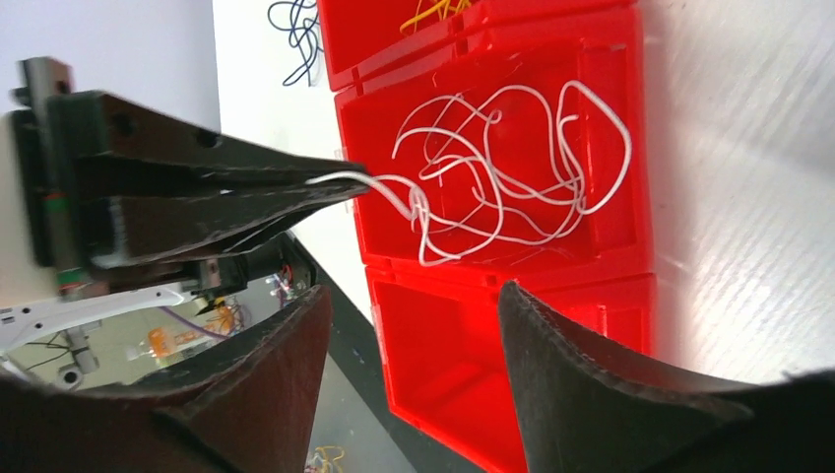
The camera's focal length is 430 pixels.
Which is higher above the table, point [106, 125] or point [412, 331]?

The one that's higher is point [106, 125].

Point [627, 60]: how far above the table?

Measured up from the table, point [627, 60] is at 3.1cm.

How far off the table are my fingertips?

The fingertips are 14.6cm off the table.

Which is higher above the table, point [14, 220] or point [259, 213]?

Of point [14, 220] and point [259, 213], point [14, 220] is higher.

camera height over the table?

The camera is 23.0cm above the table.

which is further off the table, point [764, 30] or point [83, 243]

The one that's higher is point [83, 243].

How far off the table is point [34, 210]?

Measured up from the table, point [34, 210] is at 24.0cm.

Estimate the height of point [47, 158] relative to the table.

Measured up from the table, point [47, 158] is at 23.3cm.

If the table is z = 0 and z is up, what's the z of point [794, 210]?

Measured up from the table, point [794, 210] is at 0.0cm.

